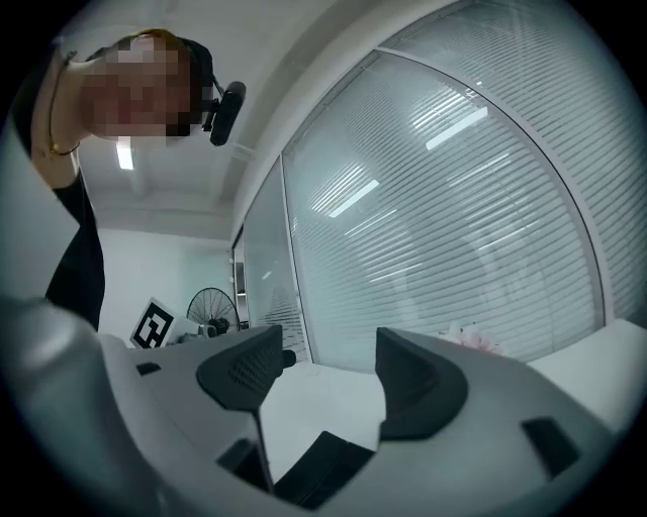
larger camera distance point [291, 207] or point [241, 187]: point [241, 187]
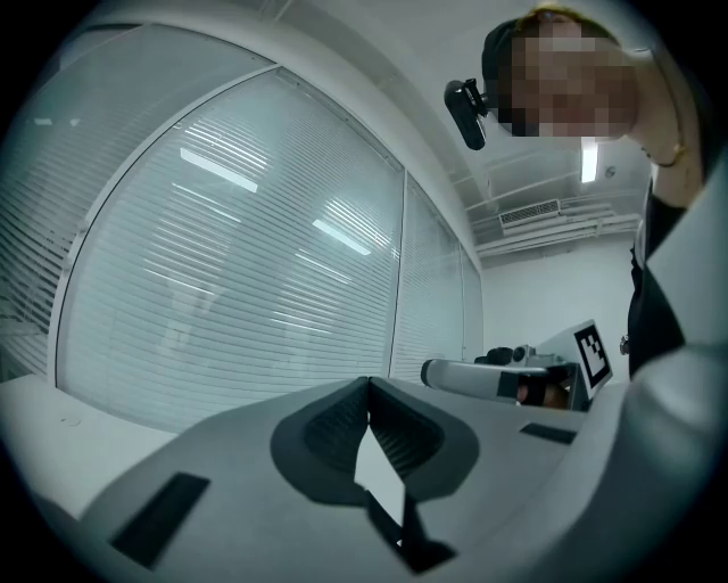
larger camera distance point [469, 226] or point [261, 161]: point [469, 226]
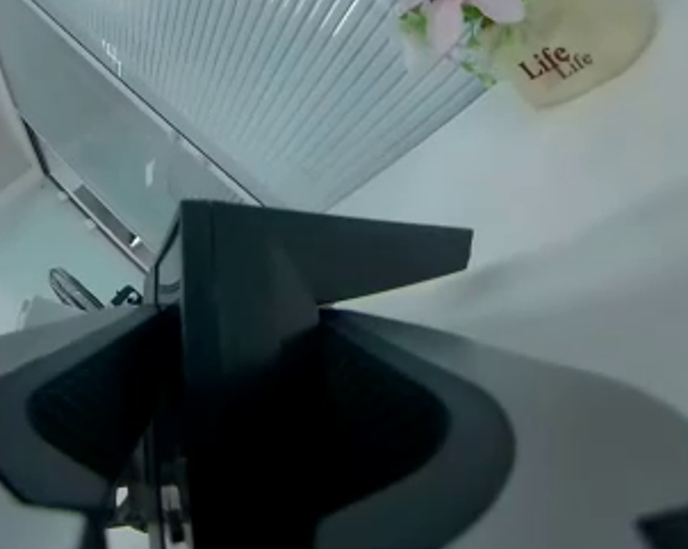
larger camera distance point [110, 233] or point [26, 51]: point [110, 233]
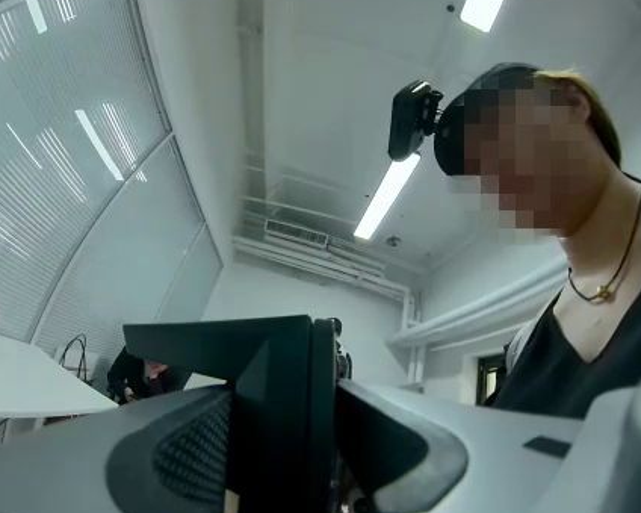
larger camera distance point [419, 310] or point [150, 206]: point [419, 310]
